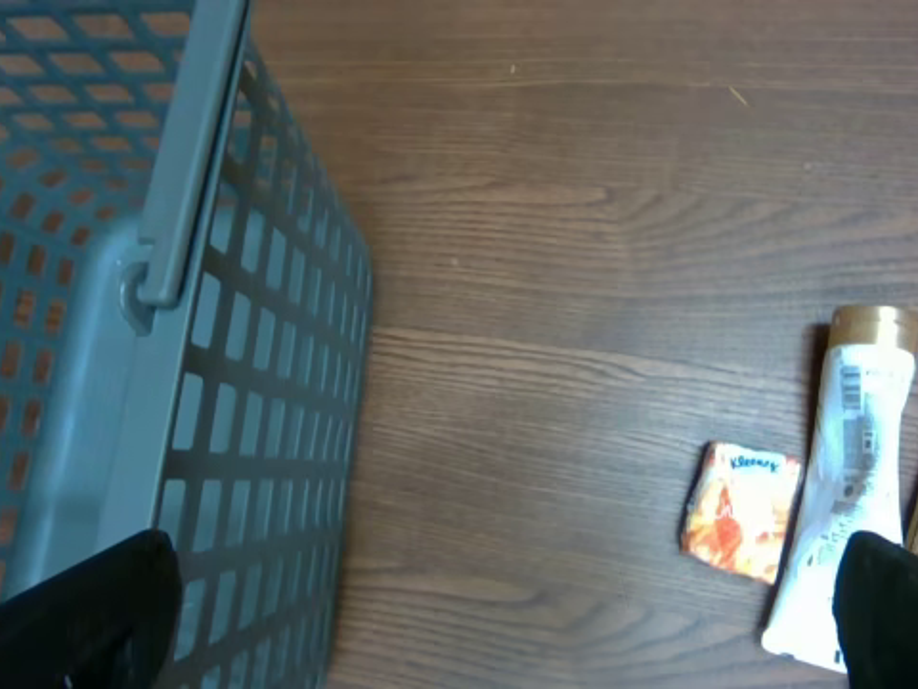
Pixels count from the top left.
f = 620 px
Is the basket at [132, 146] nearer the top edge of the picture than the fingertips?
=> yes
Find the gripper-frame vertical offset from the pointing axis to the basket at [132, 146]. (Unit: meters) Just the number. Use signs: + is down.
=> -0.013
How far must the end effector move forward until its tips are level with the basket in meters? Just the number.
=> 0.344
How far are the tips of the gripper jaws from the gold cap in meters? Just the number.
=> 0.350
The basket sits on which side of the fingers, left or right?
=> left
